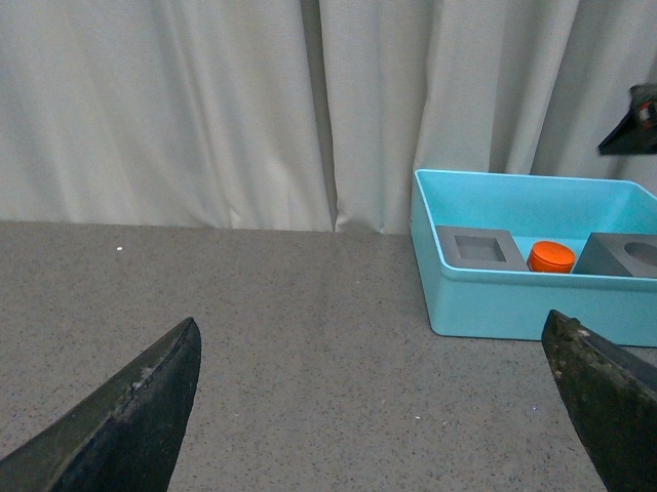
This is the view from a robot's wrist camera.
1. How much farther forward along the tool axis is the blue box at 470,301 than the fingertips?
26.2 cm.
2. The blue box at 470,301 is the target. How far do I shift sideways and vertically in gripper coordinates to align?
You'd move 13.8 cm right and 18.9 cm down.
